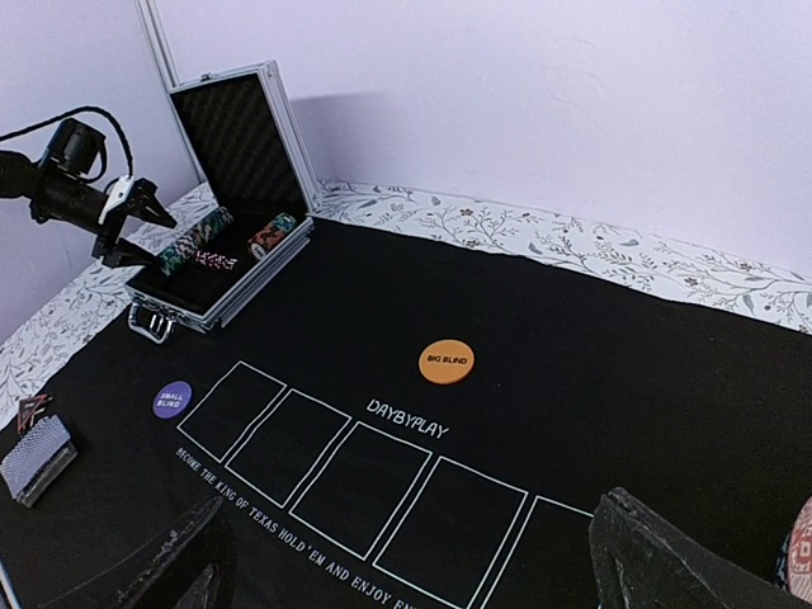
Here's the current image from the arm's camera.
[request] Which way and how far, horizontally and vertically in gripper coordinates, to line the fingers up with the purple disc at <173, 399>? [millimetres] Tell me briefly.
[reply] Move the gripper 237 mm left and 165 mm down.
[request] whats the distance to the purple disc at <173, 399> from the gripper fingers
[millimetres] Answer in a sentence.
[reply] Distance from the claw tips to the purple disc at <173, 399> is estimated at 379 mm.
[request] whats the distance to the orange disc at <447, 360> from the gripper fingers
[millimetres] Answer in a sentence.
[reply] Distance from the claw tips to the orange disc at <447, 360> is estimated at 282 mm.
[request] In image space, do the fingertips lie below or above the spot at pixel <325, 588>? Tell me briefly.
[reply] The fingertips appear above the spot at pixel <325, 588> in the 2D image.
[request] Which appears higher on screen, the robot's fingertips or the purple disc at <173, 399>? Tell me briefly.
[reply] In the frame, the purple disc at <173, 399> appears higher than the robot's fingertips.
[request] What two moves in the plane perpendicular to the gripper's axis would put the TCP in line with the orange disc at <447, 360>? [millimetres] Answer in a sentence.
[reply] It's 34 mm right and 118 mm down in the gripper's frame.
